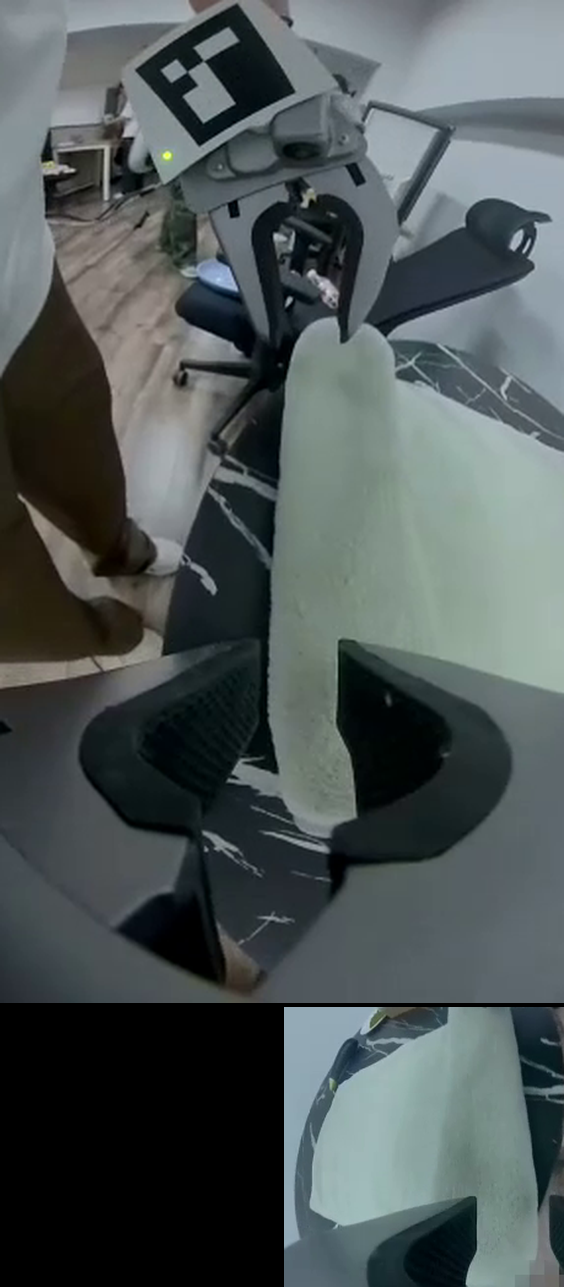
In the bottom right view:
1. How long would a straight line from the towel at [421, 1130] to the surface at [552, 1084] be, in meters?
~0.156 m
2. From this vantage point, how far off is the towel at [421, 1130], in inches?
It's 9.1 in away.
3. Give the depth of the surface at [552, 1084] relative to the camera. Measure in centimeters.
Its depth is about 13.2 cm.
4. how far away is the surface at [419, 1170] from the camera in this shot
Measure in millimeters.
I'd say 216 mm.
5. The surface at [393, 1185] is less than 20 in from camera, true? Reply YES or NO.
YES
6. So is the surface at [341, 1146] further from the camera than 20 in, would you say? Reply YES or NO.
NO
